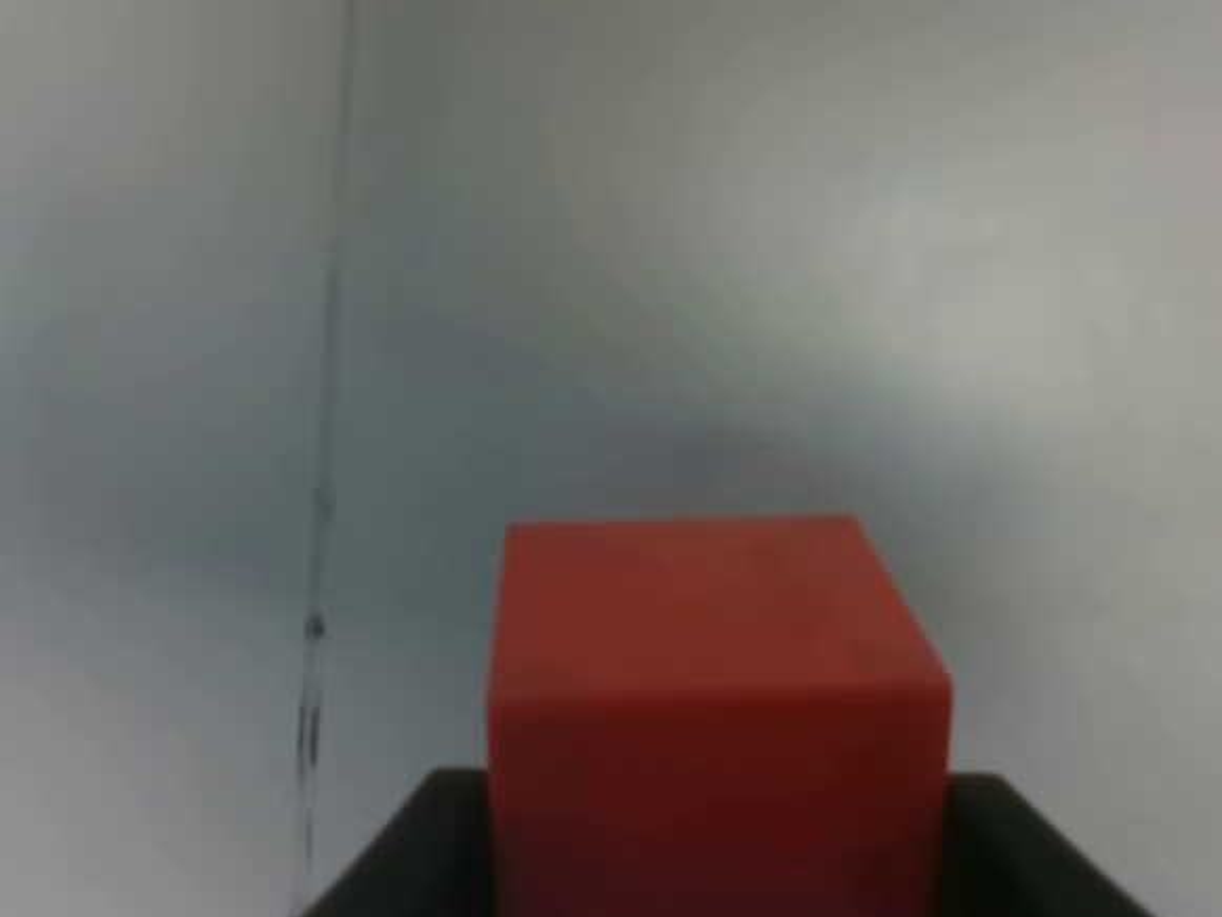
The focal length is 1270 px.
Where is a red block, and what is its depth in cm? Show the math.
Location: (722, 703)
Edge pixels: (491, 763), (945, 763)
Size in pixels = 945 - 491 = 454 px
Physical size ≈ 3.9 cm
Depth = focal length × physical size / size in pixels = 1270 × 3.9 / 454 = 10.9 cm
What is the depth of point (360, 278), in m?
0.180
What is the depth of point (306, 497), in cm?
18.9
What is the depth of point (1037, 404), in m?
0.183
